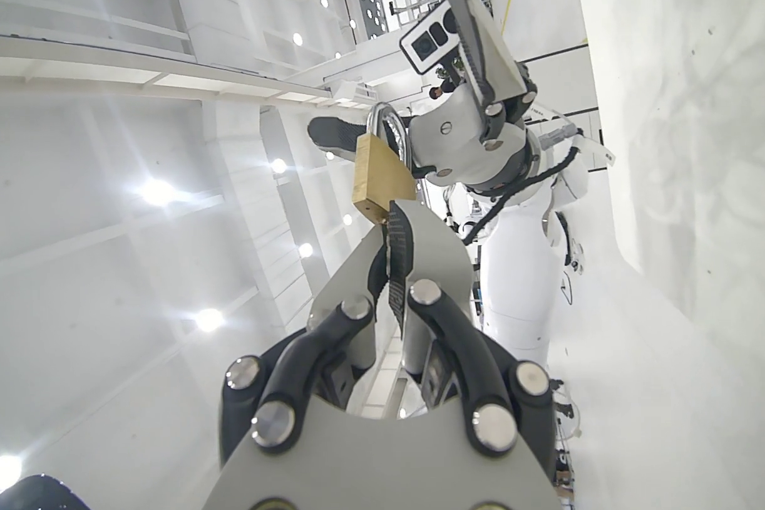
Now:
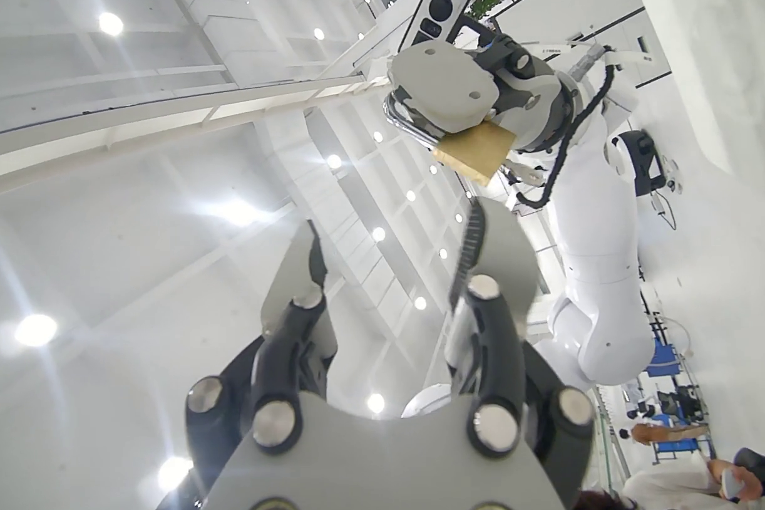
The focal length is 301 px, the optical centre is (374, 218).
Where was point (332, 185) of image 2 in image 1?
[270, 189]
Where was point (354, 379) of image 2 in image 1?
hidden
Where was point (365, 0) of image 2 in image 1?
[351, 25]
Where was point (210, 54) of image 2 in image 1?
[175, 20]
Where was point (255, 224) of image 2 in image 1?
[170, 208]
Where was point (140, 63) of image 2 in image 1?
[95, 2]
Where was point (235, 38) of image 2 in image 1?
[208, 13]
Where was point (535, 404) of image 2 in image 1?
on the gripper
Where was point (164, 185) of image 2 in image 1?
[78, 138]
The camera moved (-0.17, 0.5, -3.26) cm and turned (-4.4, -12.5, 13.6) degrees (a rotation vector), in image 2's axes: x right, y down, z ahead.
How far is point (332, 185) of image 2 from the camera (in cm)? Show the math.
Same point in image 1: (270, 189)
Lens distortion: small
With the camera's turn undone = (270, 189) rotated by (4.4, 12.5, -13.6) degrees = (332, 184)
Shift in y = 184 - 185 = -1 px, too small to triangulate
Estimated depth: about 455.1 cm
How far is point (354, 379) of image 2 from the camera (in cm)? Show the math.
Same point in image 1: hidden, so can't triangulate
Estimated depth: about 384.2 cm
